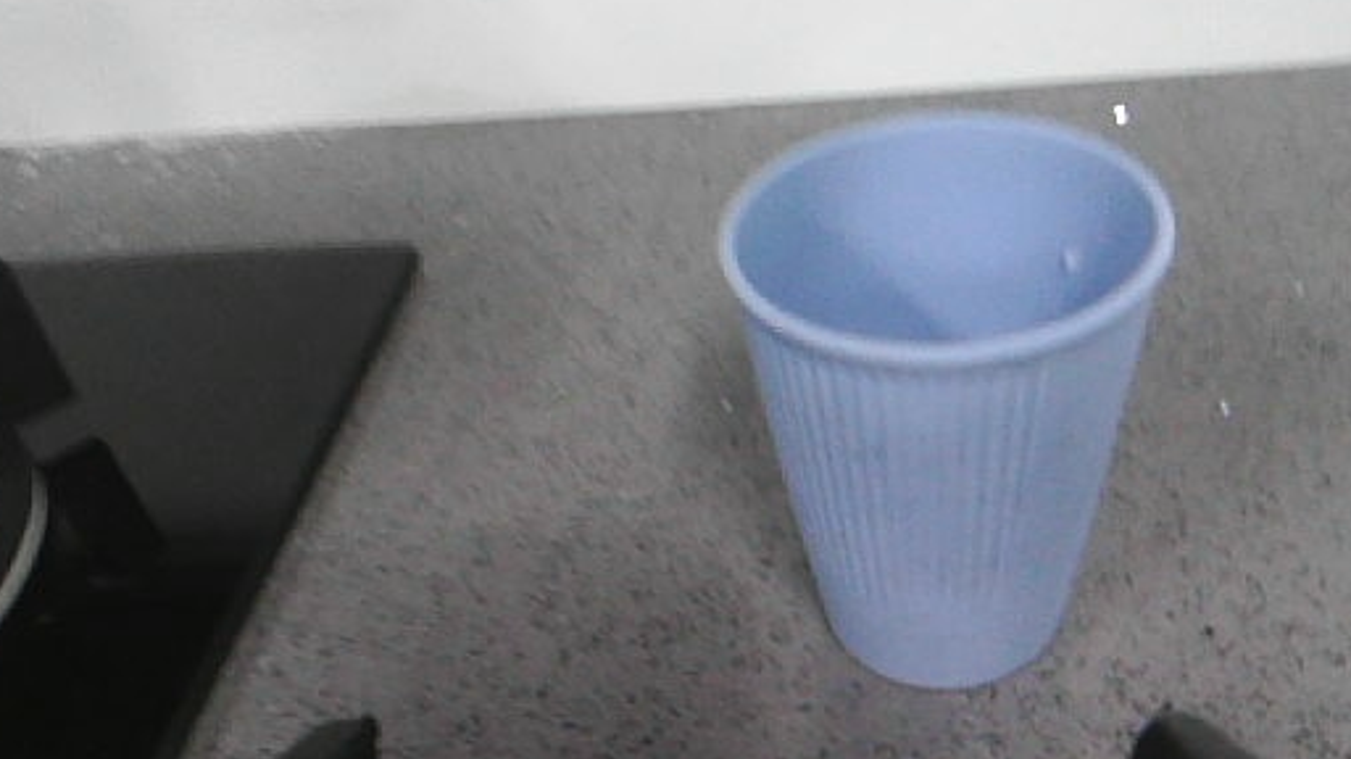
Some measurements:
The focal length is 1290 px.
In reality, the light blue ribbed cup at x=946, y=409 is 72 mm wide.
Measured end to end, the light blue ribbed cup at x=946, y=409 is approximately 114 mm.
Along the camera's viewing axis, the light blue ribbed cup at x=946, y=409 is 212 mm out.
